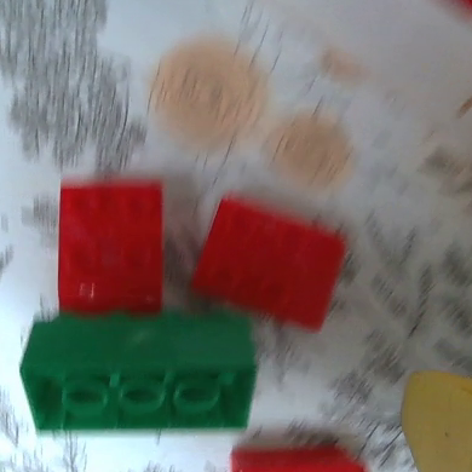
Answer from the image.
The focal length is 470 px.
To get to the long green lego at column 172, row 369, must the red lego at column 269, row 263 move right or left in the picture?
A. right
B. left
B. left
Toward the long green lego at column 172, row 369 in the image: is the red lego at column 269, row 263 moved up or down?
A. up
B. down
B. down
